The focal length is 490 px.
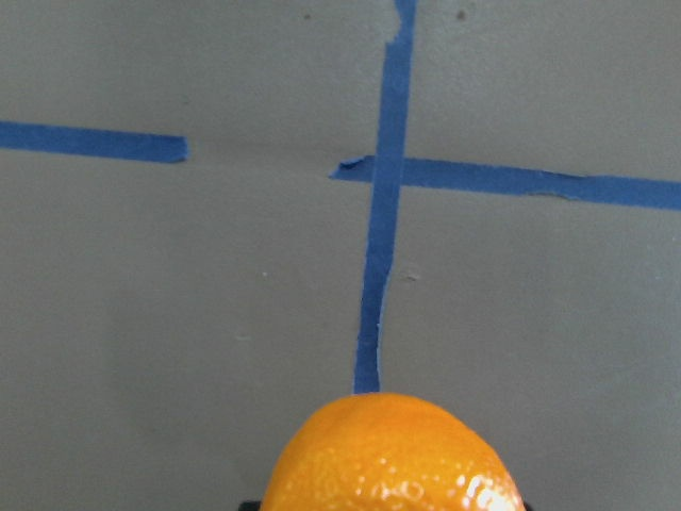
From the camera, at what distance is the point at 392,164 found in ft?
0.58

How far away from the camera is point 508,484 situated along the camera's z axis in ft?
0.43

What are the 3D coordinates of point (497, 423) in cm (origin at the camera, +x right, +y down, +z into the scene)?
(5.5, 5.9, 17.3)

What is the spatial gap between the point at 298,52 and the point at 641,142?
0.13 metres

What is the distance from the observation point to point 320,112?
177 mm

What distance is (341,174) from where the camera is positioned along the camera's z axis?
6.94 inches

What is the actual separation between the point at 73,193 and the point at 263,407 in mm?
103

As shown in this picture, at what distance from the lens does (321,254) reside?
0.576 feet

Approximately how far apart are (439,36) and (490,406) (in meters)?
0.13

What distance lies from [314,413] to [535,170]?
0.373ft

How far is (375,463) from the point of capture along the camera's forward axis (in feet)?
0.41

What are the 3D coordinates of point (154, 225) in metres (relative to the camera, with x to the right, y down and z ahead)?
(-0.067, -0.010, 0.177)

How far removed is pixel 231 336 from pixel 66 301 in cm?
6.1

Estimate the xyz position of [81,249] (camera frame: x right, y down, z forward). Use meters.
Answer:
(-0.094, -0.002, 0.177)

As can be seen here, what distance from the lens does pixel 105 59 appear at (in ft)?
0.59

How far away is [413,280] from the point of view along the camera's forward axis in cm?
17.5

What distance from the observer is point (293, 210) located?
0.578 ft

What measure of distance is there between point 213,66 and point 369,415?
0.13 m
